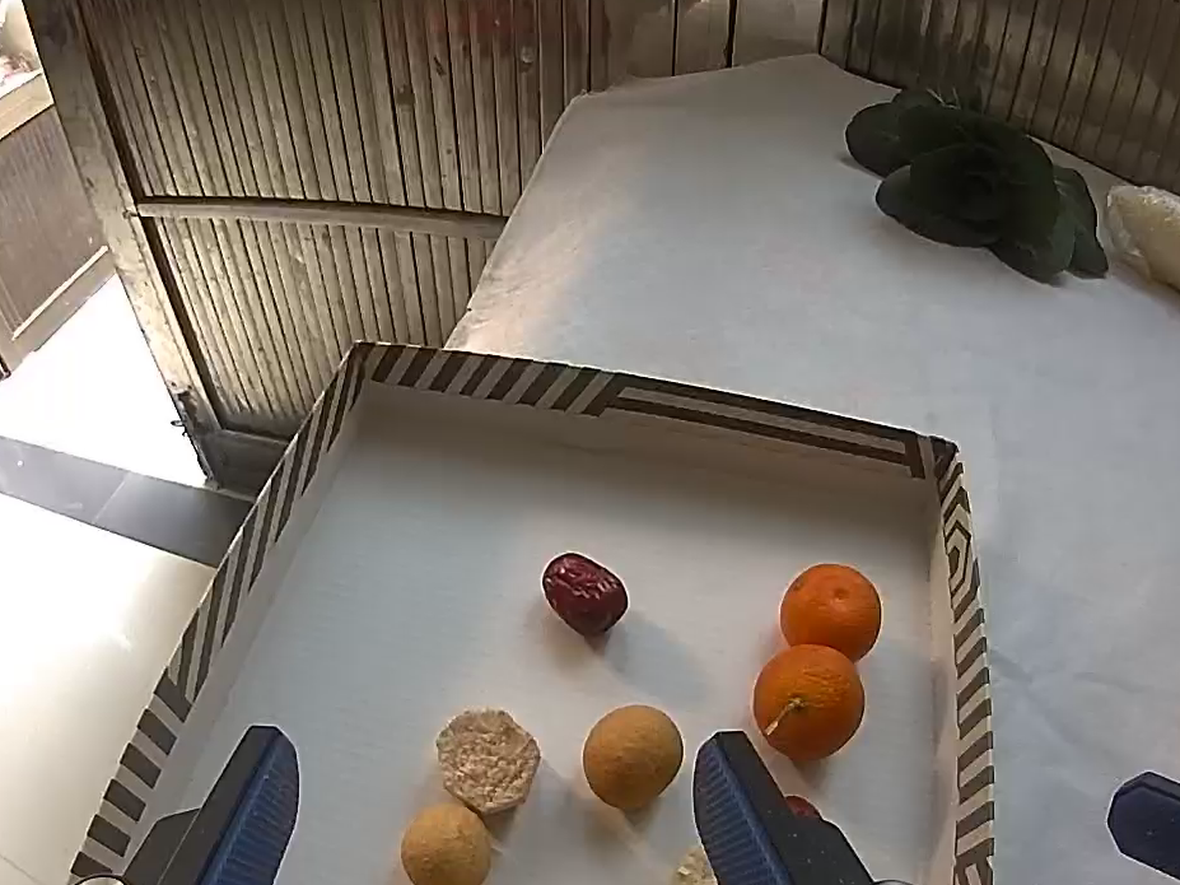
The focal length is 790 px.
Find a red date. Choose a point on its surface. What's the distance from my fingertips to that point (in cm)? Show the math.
Where the fingertips would meet: pixel (491, 763), depth ≈ 13.1 cm
Red date: pixel (583, 592), depth ≈ 23.3 cm
Ahead = object depth - fingertip depth = 23.3 - 13.1 = 10.2 cm
Right of the fingertips ≈ 2.7 cm
Down from the fingertips ≈ -2.5 cm
Distance = √(ahead² + right² + down²) = √(10.2² + 2.7² + (-2.5)²) = 10.8 cm
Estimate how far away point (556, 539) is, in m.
0.265
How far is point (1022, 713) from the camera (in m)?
0.214
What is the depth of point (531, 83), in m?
0.634
